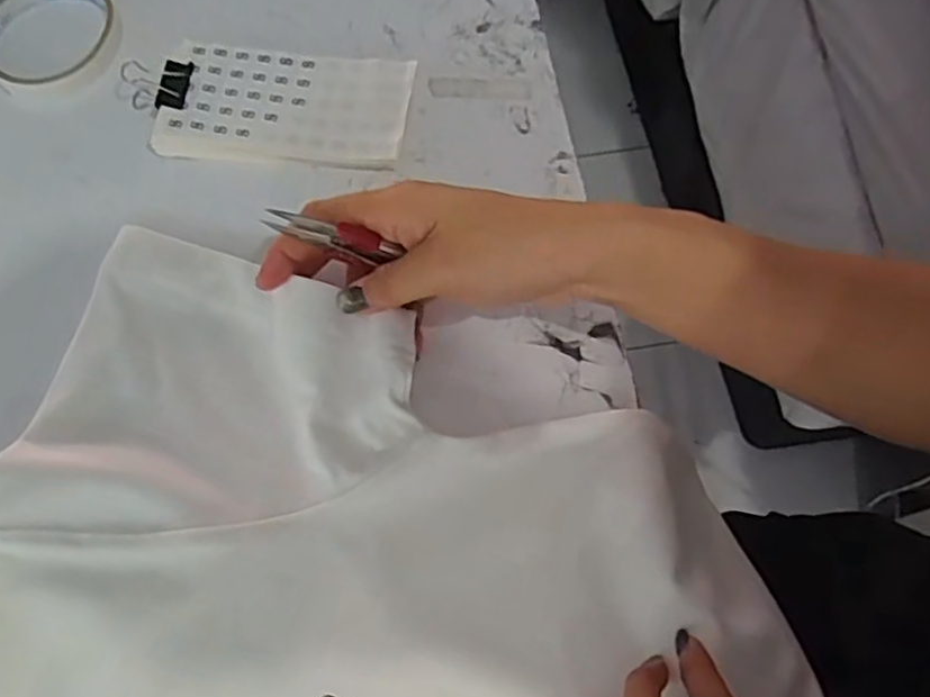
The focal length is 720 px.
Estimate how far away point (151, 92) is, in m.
0.412
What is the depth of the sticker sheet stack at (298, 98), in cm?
42.3
